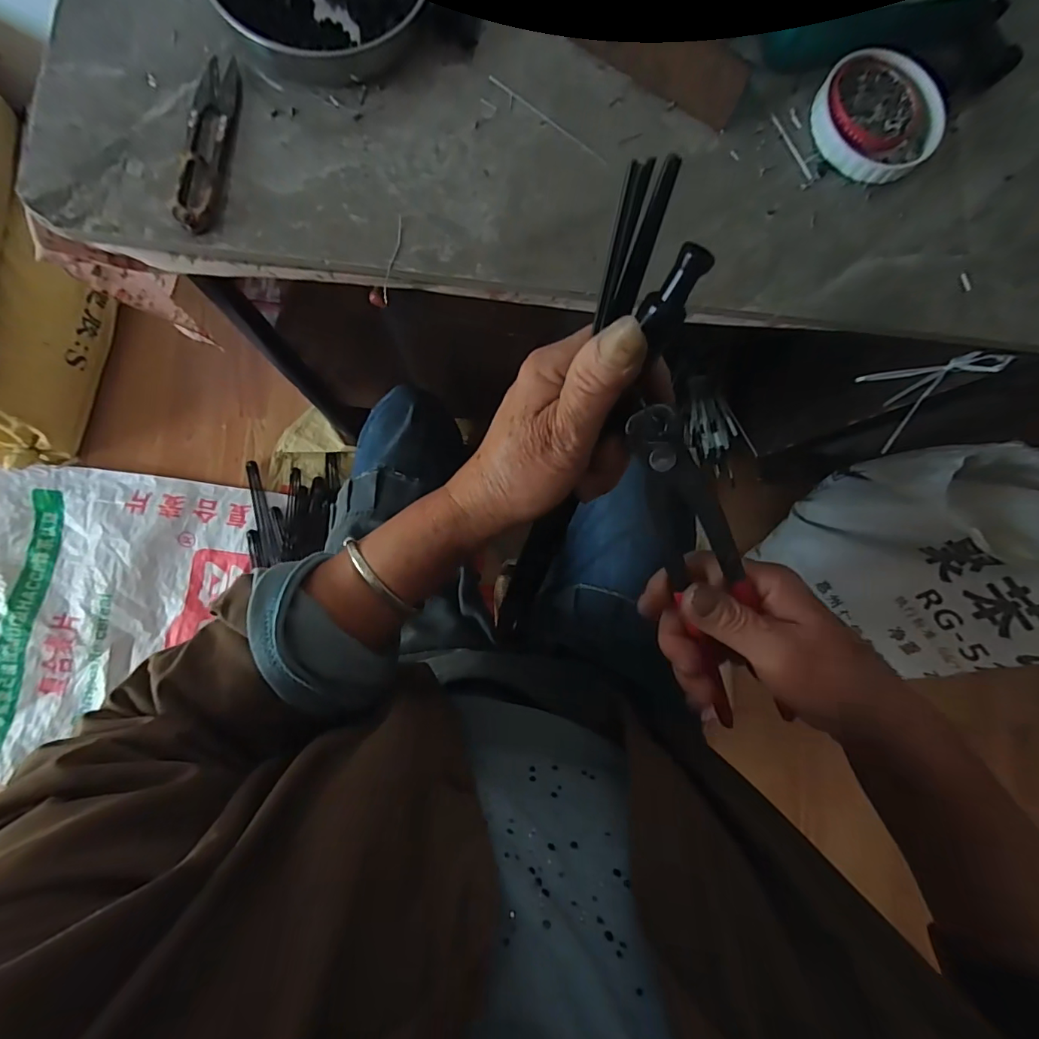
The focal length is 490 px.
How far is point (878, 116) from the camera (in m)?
0.341
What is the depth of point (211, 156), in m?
0.302
